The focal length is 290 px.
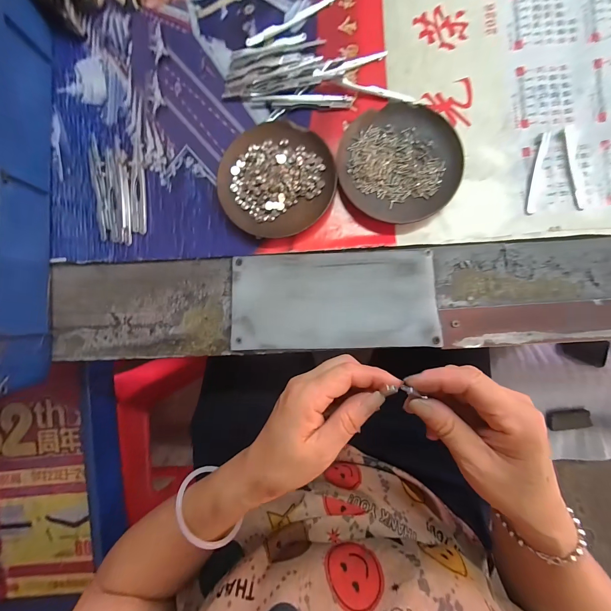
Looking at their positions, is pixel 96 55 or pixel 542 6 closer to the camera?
pixel 542 6

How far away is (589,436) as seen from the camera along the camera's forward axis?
0.808 m

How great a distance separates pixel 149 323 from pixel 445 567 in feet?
1.141

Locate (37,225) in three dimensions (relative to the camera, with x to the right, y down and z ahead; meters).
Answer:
(-0.274, -0.082, 0.301)

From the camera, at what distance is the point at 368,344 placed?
0.934 ft

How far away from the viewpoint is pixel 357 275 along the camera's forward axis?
287mm

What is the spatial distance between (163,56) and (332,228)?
0.891 ft

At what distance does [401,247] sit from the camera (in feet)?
0.956

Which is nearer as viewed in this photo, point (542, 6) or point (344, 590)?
point (344, 590)

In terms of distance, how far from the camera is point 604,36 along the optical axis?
0.289 metres

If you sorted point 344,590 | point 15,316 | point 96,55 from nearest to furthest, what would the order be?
point 344,590 < point 15,316 < point 96,55

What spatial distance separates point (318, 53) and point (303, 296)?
0.252m

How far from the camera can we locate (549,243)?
0.281 meters

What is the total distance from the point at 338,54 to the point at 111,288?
0.344 meters

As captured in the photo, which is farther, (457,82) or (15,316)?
(457,82)

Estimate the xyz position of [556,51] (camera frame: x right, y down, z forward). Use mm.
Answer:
(250, -253, 294)

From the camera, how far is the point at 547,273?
280 mm

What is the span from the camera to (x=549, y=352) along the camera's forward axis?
2.551 feet

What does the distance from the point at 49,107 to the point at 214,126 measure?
0.612 feet

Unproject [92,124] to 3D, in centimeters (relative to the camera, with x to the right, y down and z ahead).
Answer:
(-23.6, -20.0, 32.6)

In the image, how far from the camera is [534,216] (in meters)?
0.281

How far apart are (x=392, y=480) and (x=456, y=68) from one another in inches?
17.91

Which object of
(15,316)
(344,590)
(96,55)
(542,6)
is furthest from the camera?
(96,55)
